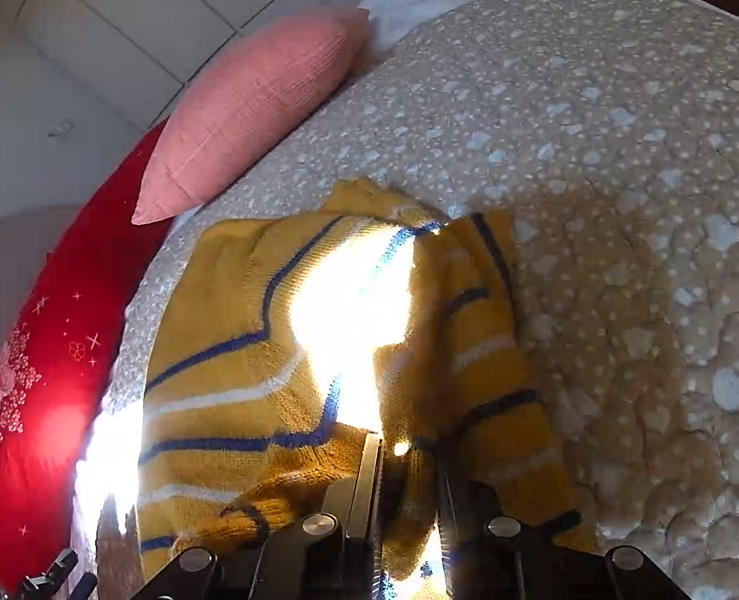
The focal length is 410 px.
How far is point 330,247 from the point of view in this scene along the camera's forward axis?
0.143 metres

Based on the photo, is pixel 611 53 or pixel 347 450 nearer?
pixel 347 450

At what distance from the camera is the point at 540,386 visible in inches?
5.52

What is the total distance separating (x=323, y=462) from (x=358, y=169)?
0.875 feet

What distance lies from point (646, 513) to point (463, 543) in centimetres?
7.5

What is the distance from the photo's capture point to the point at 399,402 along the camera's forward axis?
109 millimetres

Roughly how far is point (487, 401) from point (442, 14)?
53.1 centimetres

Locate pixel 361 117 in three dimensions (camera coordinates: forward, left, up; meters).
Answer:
(0.383, 0.011, 0.187)

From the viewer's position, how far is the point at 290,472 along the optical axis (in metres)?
0.108

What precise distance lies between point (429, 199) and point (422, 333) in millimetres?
150

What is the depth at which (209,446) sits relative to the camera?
0.137 m

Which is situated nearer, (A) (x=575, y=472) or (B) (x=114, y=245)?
(A) (x=575, y=472)

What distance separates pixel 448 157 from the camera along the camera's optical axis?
258mm

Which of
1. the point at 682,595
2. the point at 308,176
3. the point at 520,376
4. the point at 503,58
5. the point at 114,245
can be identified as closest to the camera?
the point at 682,595

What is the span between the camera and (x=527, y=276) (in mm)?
170

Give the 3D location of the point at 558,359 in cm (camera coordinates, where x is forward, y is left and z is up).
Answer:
(14.1, -7.2, -2.2)

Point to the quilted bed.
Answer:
(711,258)

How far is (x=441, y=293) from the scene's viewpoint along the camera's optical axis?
13.4 centimetres
